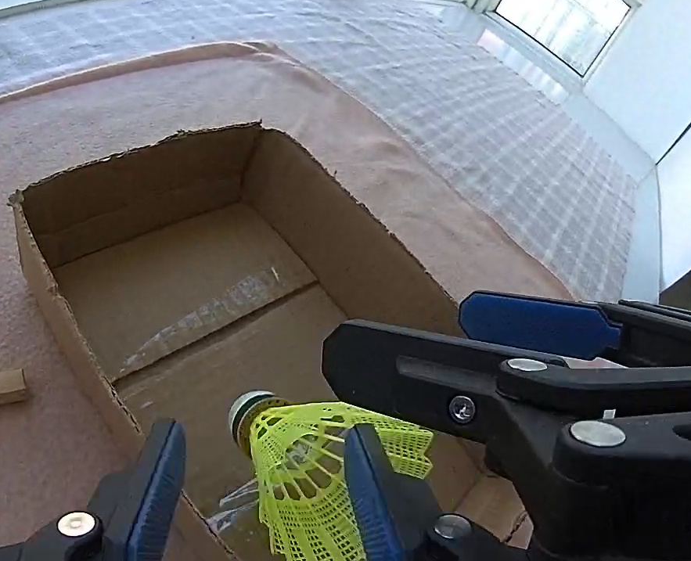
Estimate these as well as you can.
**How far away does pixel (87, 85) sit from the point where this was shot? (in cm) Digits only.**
34.6

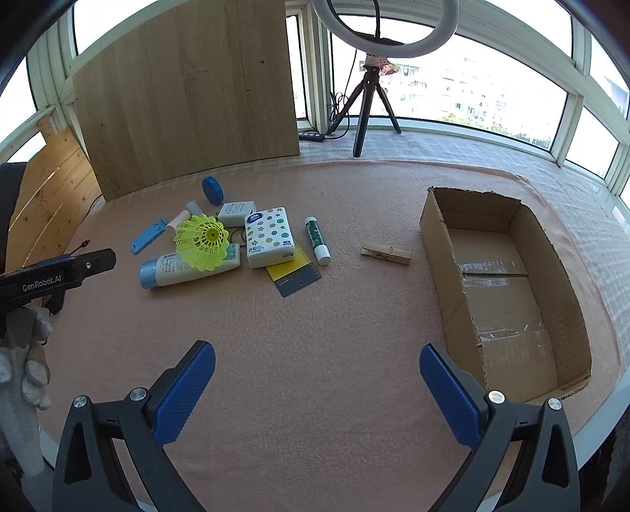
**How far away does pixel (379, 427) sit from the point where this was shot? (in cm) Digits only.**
17.6

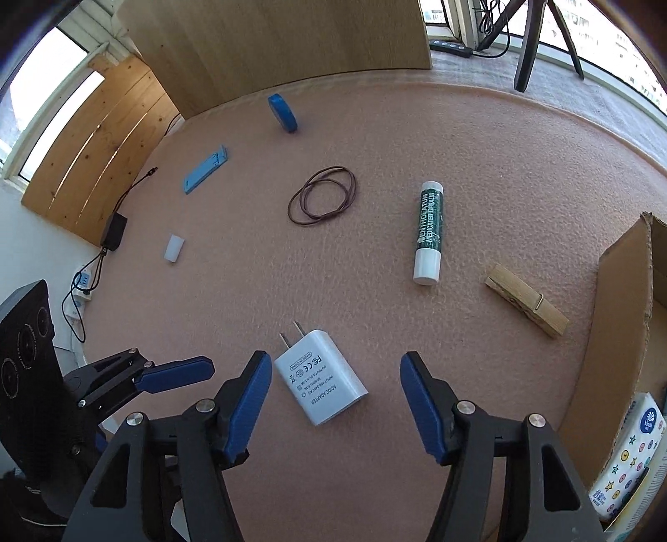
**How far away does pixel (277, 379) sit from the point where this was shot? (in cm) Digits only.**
16.8

